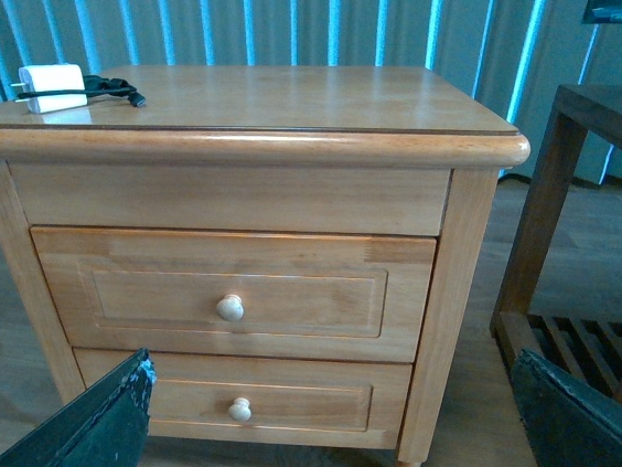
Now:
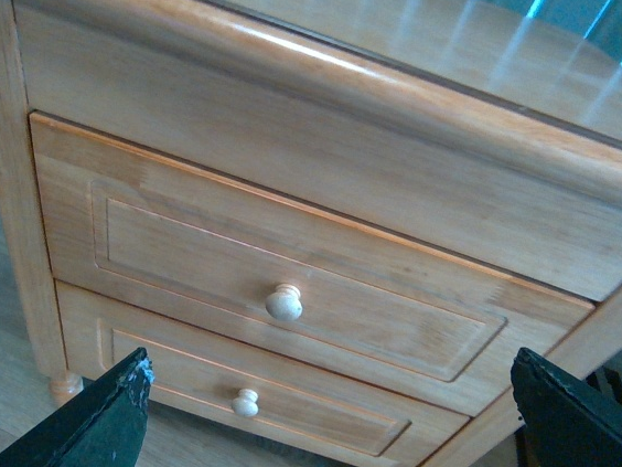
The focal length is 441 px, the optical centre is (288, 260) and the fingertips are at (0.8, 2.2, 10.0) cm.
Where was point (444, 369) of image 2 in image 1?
[368, 326]
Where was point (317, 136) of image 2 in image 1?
[205, 185]
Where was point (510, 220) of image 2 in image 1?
[347, 198]
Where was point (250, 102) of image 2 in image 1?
[158, 177]
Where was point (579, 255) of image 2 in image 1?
[403, 207]
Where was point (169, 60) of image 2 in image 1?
[104, 167]
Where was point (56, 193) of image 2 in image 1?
[58, 278]
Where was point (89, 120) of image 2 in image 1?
[68, 220]
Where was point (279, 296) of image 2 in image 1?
[222, 302]
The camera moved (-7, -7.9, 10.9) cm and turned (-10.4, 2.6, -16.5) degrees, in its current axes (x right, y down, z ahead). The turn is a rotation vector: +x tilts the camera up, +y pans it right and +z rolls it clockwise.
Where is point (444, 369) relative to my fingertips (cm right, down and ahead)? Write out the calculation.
Same point in image 1: (368, 326)
Lens distortion: small
Without the rotation = (368, 326) rotated by (10.4, -2.6, 16.5) degrees = (336, 263)
Disparity in x = 336 - 444 = -108 px
Pixels from centre = 336 - 288 = 48 px
Depth = (focal length * move right - pixels from centre * move ahead) / disparity = (441 * (-7) - 48 * 10.9) / (-108) = (-3087 - 523.2) / (-108) = -3610.2 / (-108) = 33.4 cm
Right of the camera ≈ 12.0 cm
Down from the camera ≈ 8.3 cm
Offset = (right, down, depth) - fingertips = (12.0, 8.3, 33.4) - (0.8, 2.2, 10.0) = (11.2, 6.1, 23.4) cm
Would the fingertips close on that exact spot? no
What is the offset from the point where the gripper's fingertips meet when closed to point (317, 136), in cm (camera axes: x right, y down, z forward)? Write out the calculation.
Same point in image 1: (205, 185)
Lens distortion: small
Without the rotation = (205, 185) rotated by (10.4, -2.6, 16.5) degrees = (218, 74)
Disparity in x = 218 - 317 = -99 px
Pixels from centre = 218 - 288 = -70 px
Depth = (focal length * move right - pixels from centre * move ahead) / disparity = (441 * (-7) - (-70) * 10.9) / (-99) = (-3087 - (-763)) / (-99) = -2324 / (-99) = 23.5 cm
Right of the camera = (x - centre x) * depth / focal length = (317 - 288) * 23.5 / 441 = 1.5 cm
Down from the camera = (y - centre y) * depth / focal length = (136 - 260) * 23.5 / 441 = -6.6 cm
Offset = (right, down, depth) - fingertips = (1.5, -6.6, 23.5) - (0.8, 2.2, 10.0) = (0.7, -8.8, 13.5) cm
Would the fingertips close on that exact spot? no
